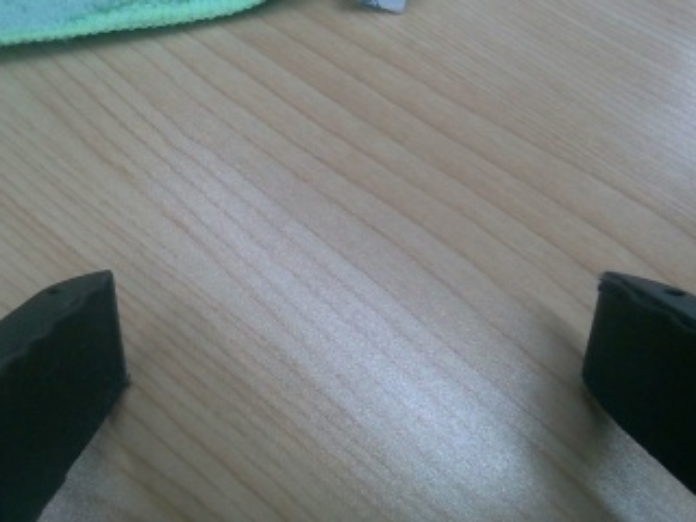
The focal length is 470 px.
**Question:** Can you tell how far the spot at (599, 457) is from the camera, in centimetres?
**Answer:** 9.4 cm.

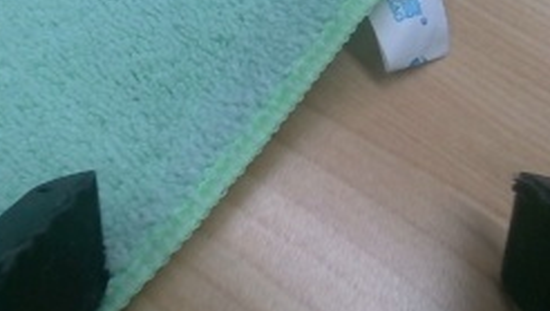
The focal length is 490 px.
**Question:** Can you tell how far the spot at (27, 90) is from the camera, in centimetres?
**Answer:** 10.4 cm.

